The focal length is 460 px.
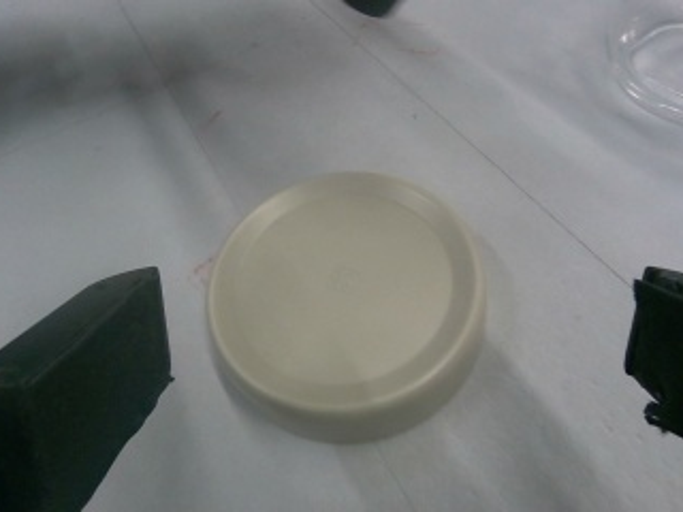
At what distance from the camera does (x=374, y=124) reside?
196 millimetres

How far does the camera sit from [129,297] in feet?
0.24

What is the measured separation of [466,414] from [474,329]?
0.03 meters

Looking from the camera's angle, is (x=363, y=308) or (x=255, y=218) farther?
(x=255, y=218)

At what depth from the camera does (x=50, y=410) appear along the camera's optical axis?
0.06 meters

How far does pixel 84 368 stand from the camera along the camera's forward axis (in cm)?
6.4

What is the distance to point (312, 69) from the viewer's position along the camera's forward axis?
0.731 ft

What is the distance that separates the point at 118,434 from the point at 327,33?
0.22 m

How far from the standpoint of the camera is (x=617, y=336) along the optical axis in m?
0.13

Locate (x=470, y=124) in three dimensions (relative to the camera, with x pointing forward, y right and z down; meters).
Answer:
(0.189, 0.053, -0.054)

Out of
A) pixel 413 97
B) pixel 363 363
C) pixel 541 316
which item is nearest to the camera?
pixel 363 363

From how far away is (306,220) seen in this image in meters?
0.15

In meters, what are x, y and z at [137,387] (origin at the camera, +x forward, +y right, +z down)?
(0.075, -0.033, 0.021)

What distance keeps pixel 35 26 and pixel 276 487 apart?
11.77 inches

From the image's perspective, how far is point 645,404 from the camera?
123 millimetres

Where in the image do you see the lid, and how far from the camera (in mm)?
(346, 301), 130 mm

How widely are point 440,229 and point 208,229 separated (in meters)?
0.09

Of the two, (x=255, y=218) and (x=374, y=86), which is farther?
(x=374, y=86)
